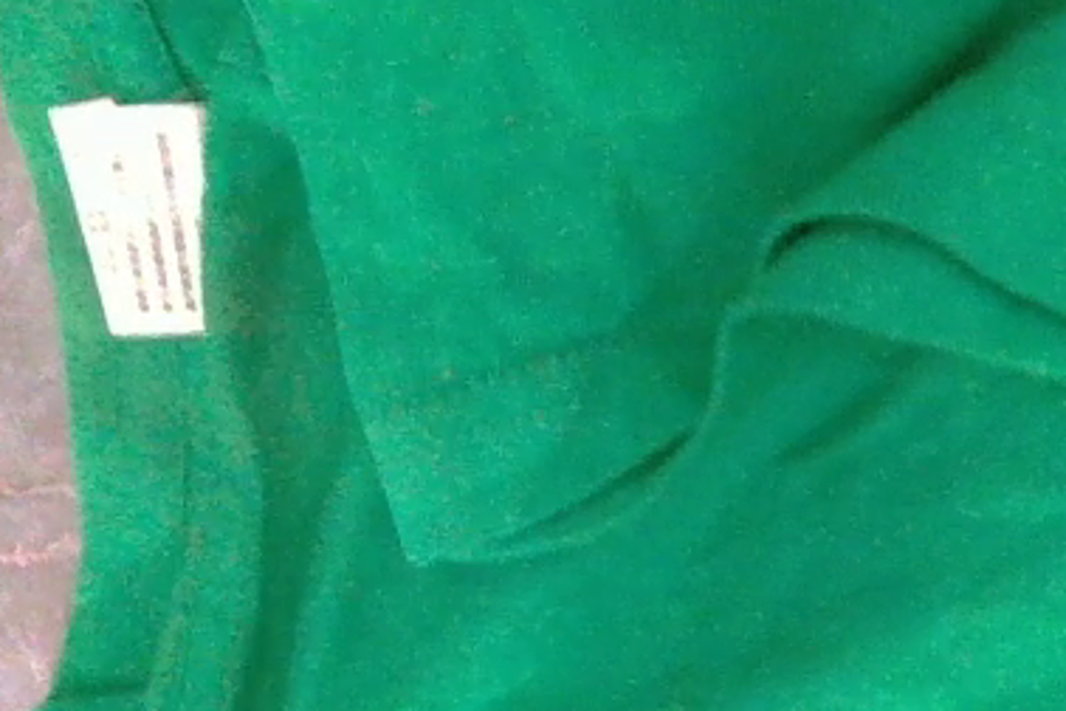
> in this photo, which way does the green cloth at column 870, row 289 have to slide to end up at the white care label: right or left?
left
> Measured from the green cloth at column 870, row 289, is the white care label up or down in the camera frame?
up
